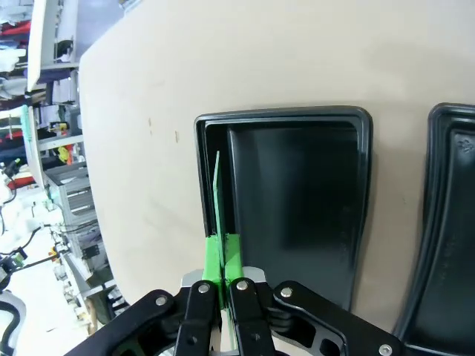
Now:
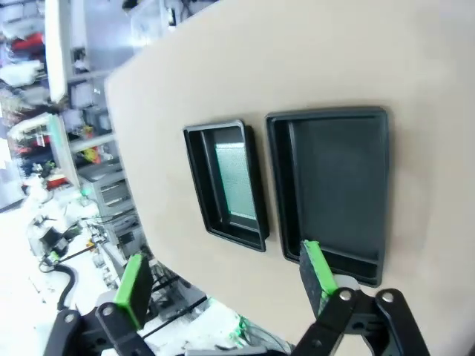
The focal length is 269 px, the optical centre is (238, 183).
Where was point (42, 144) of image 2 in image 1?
[14, 138]
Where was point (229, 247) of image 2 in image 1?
hidden
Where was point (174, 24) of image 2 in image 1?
hidden
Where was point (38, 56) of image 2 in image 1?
[24, 44]
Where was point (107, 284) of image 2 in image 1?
[68, 300]
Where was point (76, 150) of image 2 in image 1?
[45, 147]
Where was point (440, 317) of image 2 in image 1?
out of view
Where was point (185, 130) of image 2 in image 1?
[198, 123]
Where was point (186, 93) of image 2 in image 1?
[203, 60]
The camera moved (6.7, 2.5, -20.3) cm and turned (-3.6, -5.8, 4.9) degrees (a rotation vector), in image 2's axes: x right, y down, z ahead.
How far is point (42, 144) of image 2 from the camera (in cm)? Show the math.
In image 1: (14, 138)
Lens distortion: too large to triangulate
Depth by eye ≈ 292.8 cm
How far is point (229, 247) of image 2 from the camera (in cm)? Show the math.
In image 1: hidden, so can't triangulate
Depth by eye ≈ 49.4 cm
